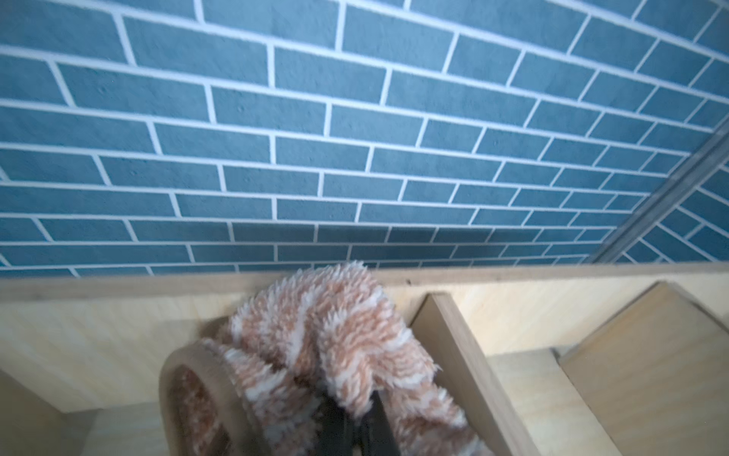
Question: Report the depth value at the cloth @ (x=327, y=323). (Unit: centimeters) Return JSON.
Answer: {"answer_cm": 8.2}

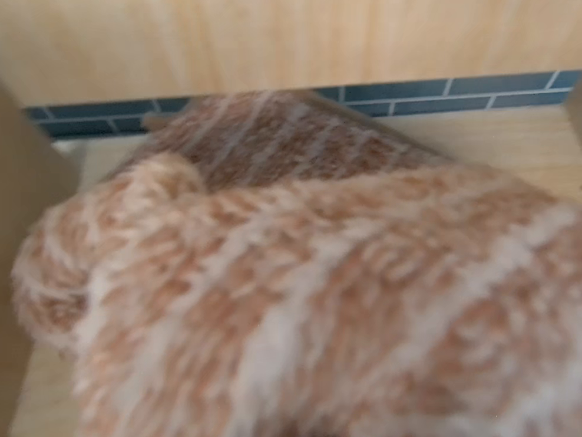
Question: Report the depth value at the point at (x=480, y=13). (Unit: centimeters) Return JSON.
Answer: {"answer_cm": 10.1}

